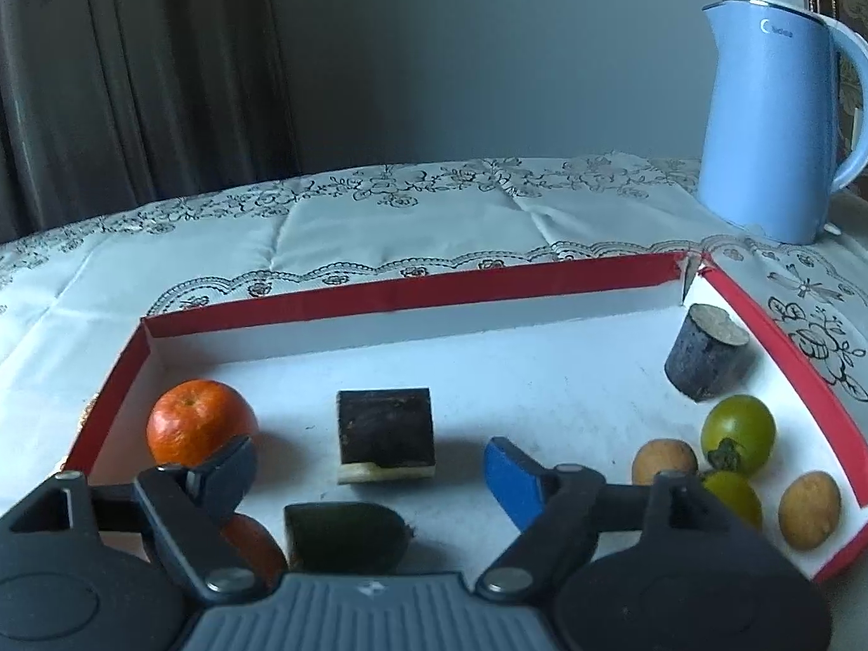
Prompt: Work out how far the dark stump located at (703, 358) is from the dark sugarcane chunk located at (384, 434).
a) 14.5 cm
b) 23.2 cm
c) 59.6 cm
d) 37.2 cm
Response: a) 14.5 cm

Prompt: Estimate the dark sugarcane chunk located at (384, 434)'s real width, not how big it looks in the image.
a) 5.1 cm
b) 3.2 cm
c) 8.2 cm
Response: b) 3.2 cm

Prompt: How far is the dark sugarcane chunk located at (384, 434) from where the picture was taken?
a) 21.9 cm
b) 15.3 cm
Response: b) 15.3 cm

Prompt: Check which of the orange located at (201, 422) and the red tray located at (415, 299) is farther from the camera.
a) the orange
b) the red tray
Response: b) the red tray

